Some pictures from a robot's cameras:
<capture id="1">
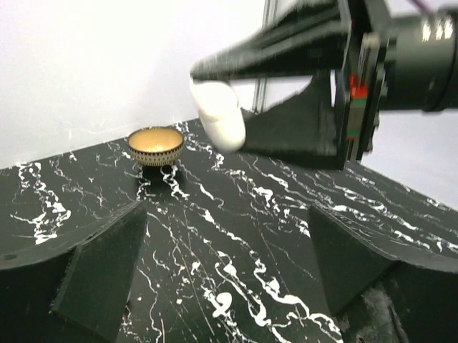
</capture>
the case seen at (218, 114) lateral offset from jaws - left by 0.4 cm
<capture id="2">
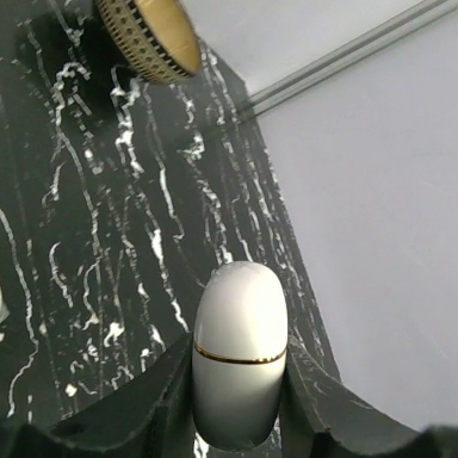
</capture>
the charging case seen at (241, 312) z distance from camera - 10.9 cm
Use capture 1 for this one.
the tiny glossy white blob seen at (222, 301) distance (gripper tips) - 24.0 cm
